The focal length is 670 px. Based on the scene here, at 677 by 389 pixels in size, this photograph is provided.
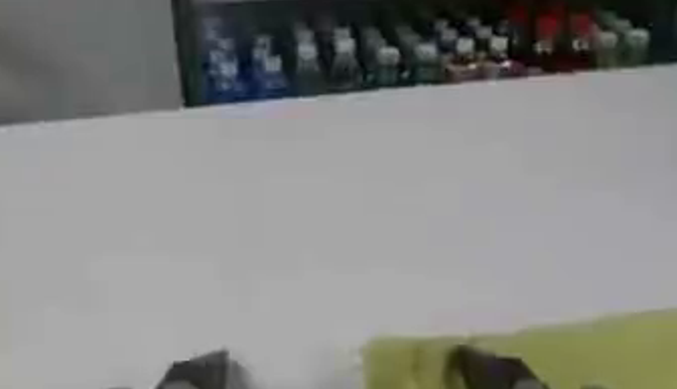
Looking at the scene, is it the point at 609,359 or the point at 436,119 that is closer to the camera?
the point at 609,359

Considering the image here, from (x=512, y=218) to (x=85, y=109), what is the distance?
1.623 m

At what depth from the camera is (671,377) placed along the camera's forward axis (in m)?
0.226

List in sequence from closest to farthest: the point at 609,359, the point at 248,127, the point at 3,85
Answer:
1. the point at 609,359
2. the point at 248,127
3. the point at 3,85

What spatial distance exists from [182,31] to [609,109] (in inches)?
29.65

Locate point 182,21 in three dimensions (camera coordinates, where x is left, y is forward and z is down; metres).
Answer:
(0.241, 1.014, -0.266)

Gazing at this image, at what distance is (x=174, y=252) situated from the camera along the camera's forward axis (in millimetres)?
288

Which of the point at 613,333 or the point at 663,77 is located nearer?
the point at 613,333

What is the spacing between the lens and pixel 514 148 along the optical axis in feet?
1.236

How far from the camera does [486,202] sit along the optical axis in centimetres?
32.6

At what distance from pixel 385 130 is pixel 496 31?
1047 millimetres

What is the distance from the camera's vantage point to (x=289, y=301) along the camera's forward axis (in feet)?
0.850

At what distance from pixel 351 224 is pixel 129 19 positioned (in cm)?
149.9

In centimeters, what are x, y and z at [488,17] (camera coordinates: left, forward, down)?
(-30.9, 139.9, -36.6)

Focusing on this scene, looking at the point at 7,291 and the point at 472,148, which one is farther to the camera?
the point at 472,148

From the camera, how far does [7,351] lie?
23.2 cm

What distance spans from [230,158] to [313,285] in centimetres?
12.5

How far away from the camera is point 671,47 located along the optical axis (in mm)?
1331

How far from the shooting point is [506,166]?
0.358m

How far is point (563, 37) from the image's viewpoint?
4.215 ft

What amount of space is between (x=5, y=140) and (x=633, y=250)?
344 millimetres

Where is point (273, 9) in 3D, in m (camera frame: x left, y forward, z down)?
(0.133, 1.335, -0.371)

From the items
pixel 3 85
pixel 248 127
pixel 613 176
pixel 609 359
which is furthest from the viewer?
pixel 3 85
